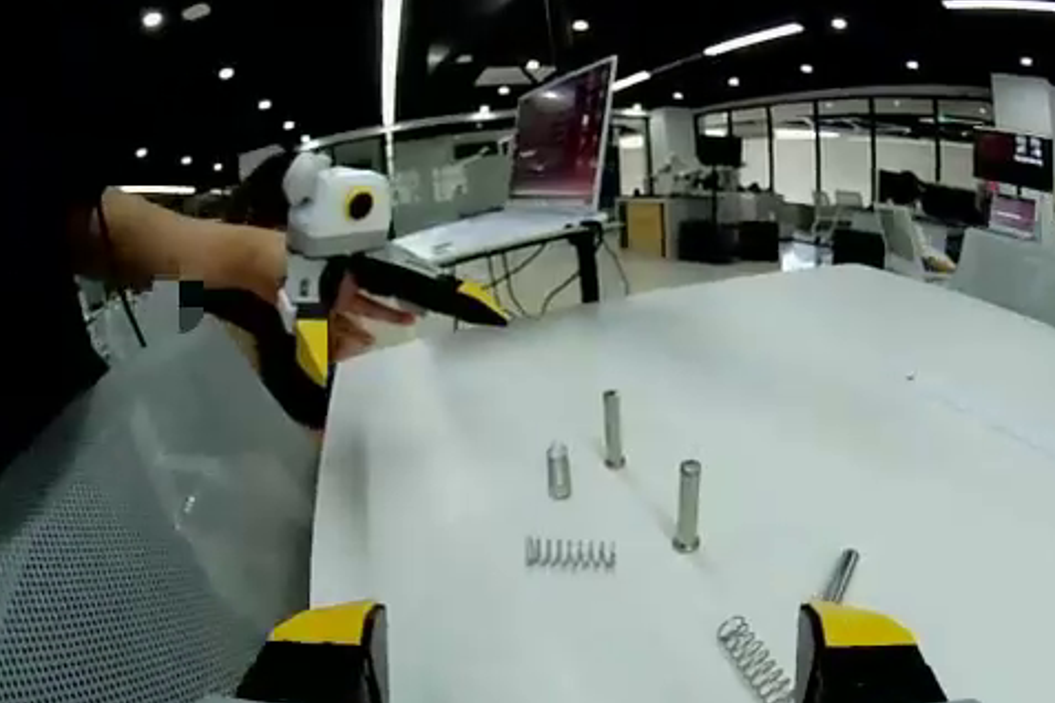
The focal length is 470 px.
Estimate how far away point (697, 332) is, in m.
0.613
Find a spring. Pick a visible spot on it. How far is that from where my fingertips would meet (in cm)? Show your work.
Where the fingertips would meet: pixel (588, 624), depth ≈ 12.5 cm
Spring: pixel (554, 553), depth ≈ 27.0 cm
Ahead = object depth − fingertip depth = 27.0 − 12.5 = 14.5 cm
Right of the fingertips ≈ -1.6 cm
Down from the fingertips ≈ 2.4 cm
Total distance = √(ahead² + right² + down²) = √(14.5² + (-1.6)² + 2.4²) = 14.8 cm
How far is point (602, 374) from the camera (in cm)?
51.1
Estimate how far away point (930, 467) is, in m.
0.292
